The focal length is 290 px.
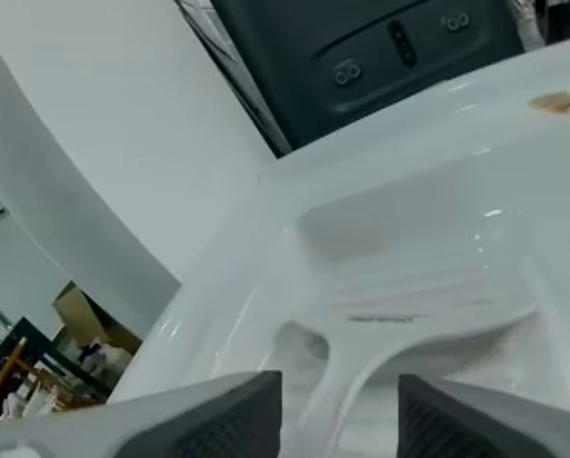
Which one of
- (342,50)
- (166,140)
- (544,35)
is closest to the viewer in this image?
(166,140)

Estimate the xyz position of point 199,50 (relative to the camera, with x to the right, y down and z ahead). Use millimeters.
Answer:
(-112, -218, 326)

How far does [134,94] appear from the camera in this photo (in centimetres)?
24.7

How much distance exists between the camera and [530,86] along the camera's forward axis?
0.578 ft

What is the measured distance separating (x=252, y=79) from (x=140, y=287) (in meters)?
0.48

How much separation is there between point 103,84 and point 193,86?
0.11 m

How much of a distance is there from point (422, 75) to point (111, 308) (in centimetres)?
61.9

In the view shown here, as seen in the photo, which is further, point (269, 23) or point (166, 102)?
point (269, 23)

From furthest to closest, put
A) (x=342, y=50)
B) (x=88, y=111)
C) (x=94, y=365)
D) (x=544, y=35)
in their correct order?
(x=94, y=365) > (x=544, y=35) > (x=342, y=50) > (x=88, y=111)

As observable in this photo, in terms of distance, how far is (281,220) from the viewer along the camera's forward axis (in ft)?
0.85

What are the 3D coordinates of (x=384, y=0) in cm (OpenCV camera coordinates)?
(15.5, -39.8, 40.3)

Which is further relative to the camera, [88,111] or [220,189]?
[220,189]

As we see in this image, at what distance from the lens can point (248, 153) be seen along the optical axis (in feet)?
1.17

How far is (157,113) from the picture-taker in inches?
10.35

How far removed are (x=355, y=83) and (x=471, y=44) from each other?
240 millimetres

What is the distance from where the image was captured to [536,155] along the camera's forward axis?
14.8 centimetres

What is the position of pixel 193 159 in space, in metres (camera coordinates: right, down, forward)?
(-0.093, -0.069, 0.288)

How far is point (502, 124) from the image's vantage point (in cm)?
17.8

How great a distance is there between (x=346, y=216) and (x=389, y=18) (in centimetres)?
42.2

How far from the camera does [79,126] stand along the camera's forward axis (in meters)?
0.20

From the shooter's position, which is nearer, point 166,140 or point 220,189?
point 166,140

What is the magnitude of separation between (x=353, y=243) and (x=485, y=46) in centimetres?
51.3

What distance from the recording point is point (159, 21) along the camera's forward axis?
0.926 ft
